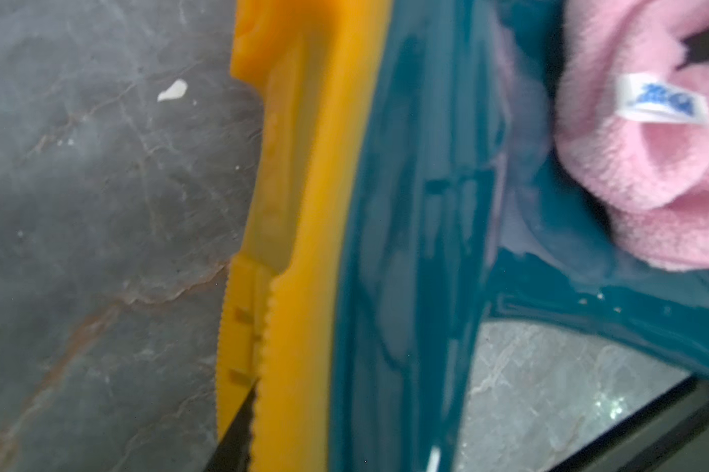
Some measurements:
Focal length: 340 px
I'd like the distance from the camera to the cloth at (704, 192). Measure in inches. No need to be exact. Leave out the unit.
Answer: 5
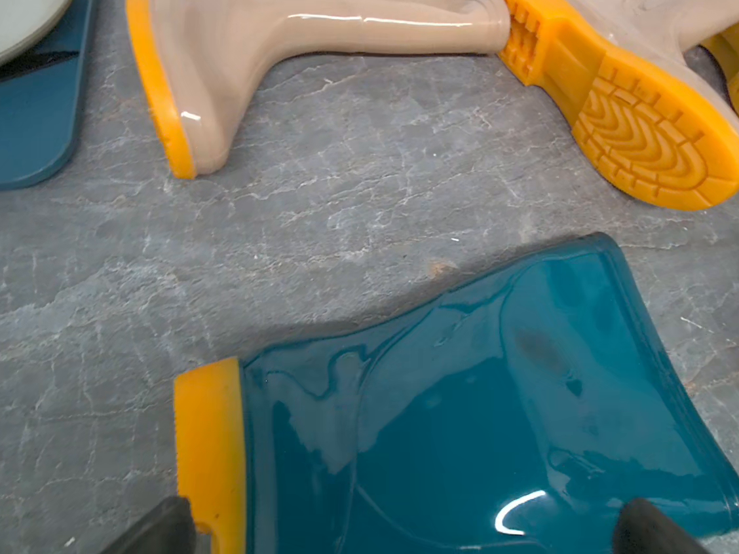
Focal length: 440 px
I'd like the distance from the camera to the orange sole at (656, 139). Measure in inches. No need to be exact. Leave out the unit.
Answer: 12
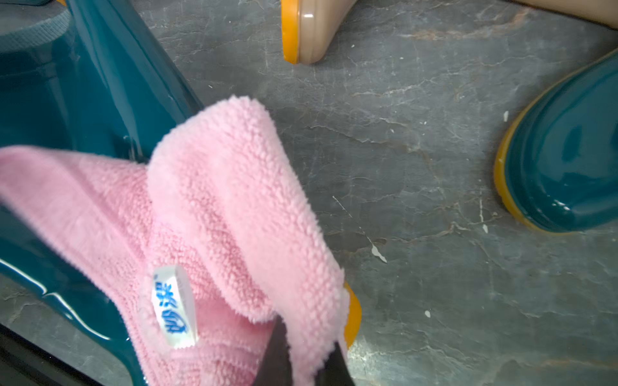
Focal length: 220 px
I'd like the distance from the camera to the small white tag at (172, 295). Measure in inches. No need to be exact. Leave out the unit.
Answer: 3
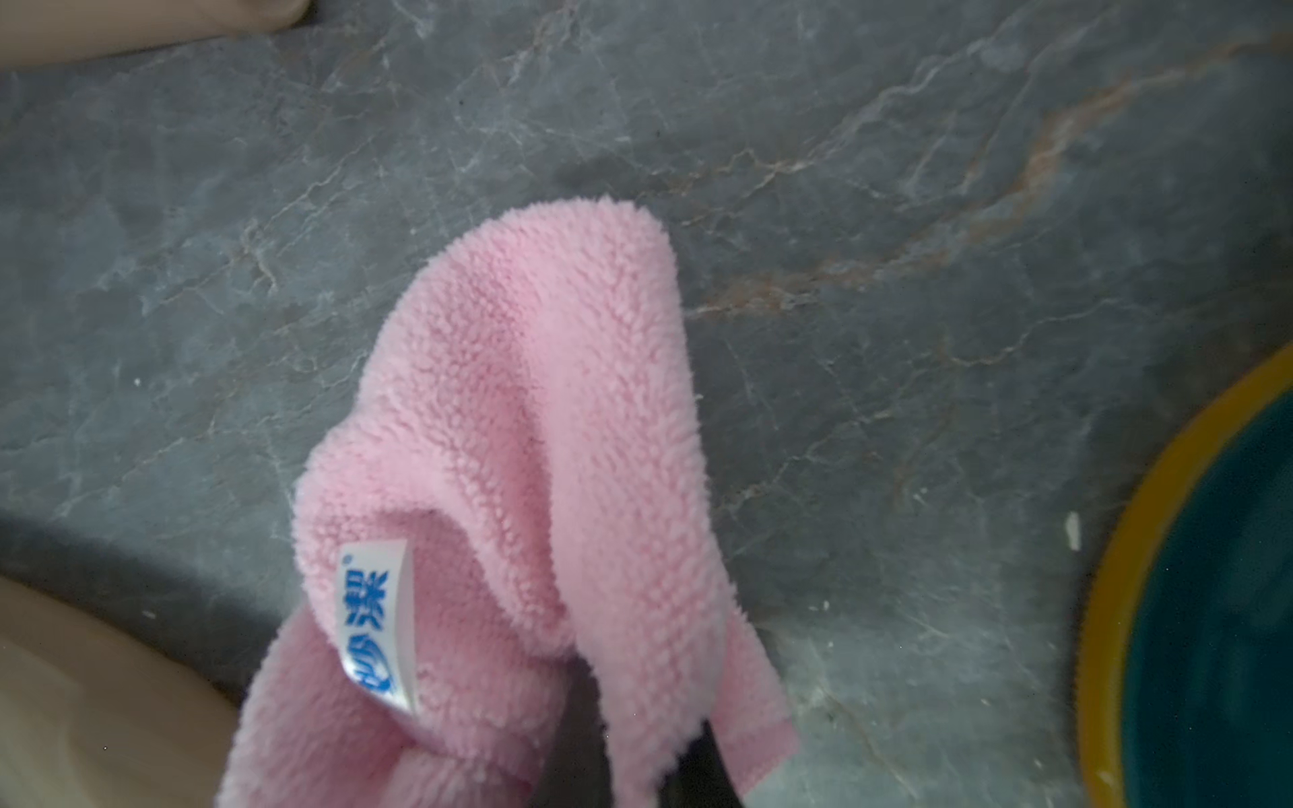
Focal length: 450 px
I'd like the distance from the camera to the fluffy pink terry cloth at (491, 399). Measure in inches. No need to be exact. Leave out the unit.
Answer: 4
